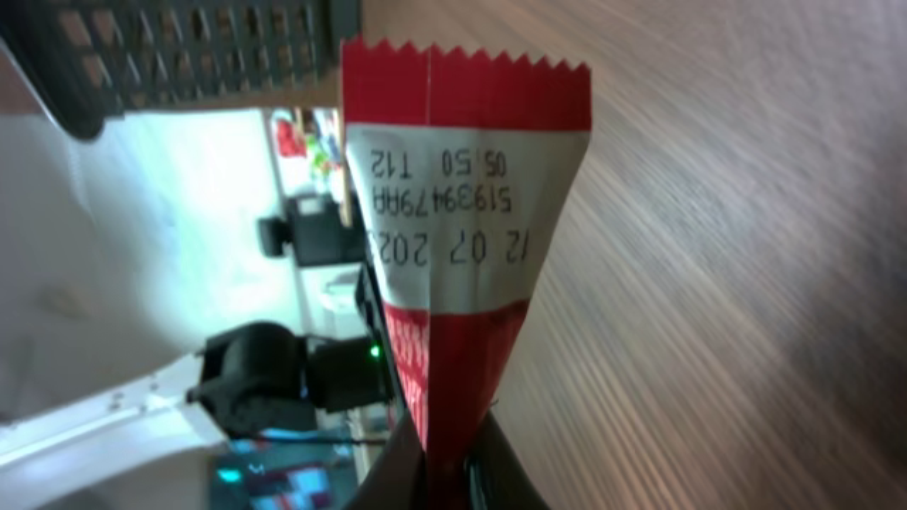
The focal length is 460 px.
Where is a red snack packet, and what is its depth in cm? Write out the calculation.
Location: (471, 122)
Endpoints: (466, 54), (466, 454)
Apparent size = 454 - 54 = 400 px
True size: about 5.9 cm
Depth = focal length * true size / apparent size = 460 * 5.9 / 400 = 6.8 cm
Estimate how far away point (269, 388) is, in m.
0.332
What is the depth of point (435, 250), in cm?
6.5
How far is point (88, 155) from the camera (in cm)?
228.4
